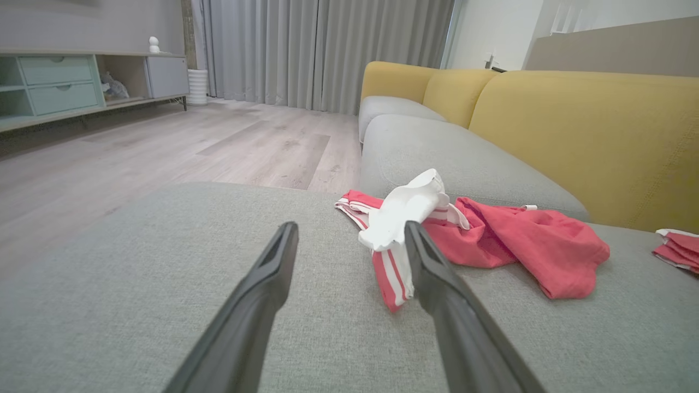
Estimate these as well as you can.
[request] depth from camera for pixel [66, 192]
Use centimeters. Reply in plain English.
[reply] I'd estimate 102.7 cm.
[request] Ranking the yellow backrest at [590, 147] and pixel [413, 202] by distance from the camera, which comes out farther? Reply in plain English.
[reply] The yellow backrest at [590, 147].
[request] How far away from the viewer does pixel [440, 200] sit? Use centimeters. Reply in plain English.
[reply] Roughly 26.7 cm from the viewpoint.
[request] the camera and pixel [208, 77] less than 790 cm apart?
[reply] Yes
